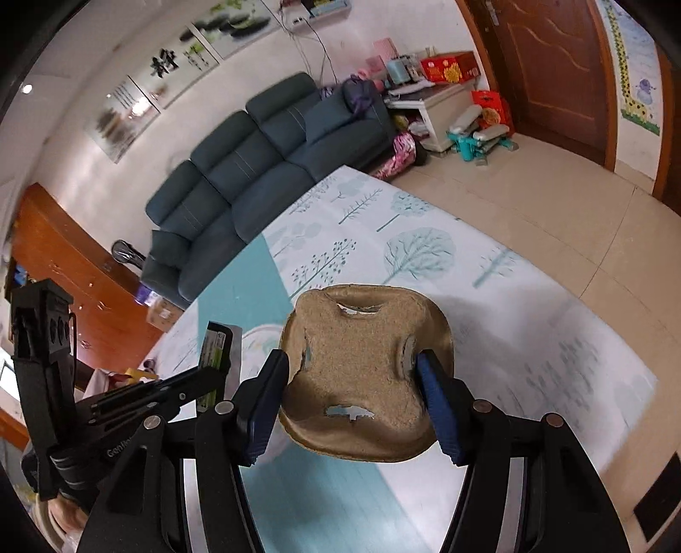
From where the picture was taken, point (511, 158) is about 5 feet away.
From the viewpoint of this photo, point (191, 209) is 6 feet away.
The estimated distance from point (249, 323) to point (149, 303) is 8 feet.
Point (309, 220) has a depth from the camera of 2 feet.
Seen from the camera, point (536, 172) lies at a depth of 4 feet.
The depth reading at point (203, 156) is 6 feet.
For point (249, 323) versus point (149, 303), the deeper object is point (149, 303).
